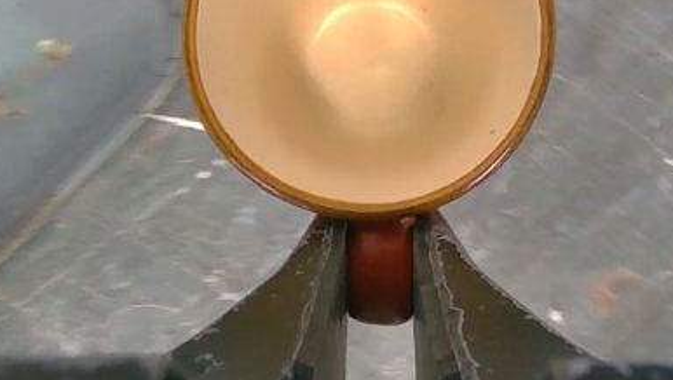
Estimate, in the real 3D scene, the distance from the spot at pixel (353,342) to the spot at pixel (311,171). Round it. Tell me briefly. Approximately 16 centimeters.
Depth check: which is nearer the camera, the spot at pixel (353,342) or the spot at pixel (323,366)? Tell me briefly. The spot at pixel (323,366), by the look of it.
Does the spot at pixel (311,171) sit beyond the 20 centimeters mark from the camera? Nope.
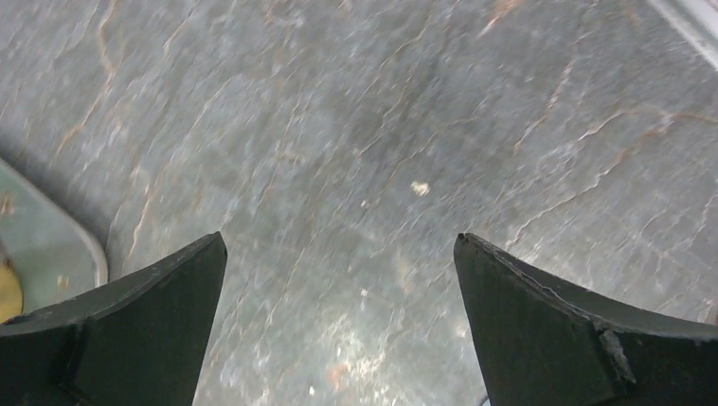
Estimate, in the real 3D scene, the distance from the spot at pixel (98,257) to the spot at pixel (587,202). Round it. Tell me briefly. Approximately 32 centimeters.
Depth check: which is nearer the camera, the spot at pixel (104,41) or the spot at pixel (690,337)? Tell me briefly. The spot at pixel (690,337), by the look of it.
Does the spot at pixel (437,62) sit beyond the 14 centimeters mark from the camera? Yep.
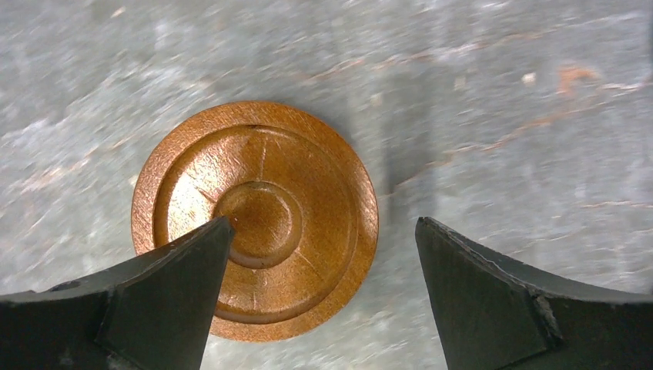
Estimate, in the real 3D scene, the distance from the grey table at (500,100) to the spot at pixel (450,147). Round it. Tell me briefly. Approximately 3 centimeters.
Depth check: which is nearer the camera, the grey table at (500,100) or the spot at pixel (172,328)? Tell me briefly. The spot at pixel (172,328), by the look of it.
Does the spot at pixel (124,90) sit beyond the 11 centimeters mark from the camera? Yep.
